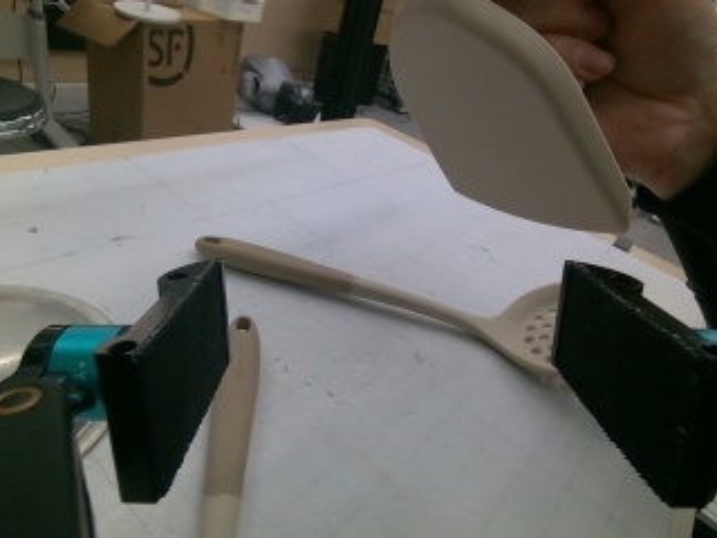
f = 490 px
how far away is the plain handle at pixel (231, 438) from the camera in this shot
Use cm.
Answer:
Around 22.7 cm
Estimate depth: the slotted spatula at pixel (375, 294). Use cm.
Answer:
Around 35.7 cm
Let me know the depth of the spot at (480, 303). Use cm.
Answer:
Around 40.9 cm
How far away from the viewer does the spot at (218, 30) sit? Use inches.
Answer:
Around 71.9 in
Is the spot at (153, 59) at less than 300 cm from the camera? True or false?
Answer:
True
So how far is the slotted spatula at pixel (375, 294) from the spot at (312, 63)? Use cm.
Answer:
Around 326.7 cm
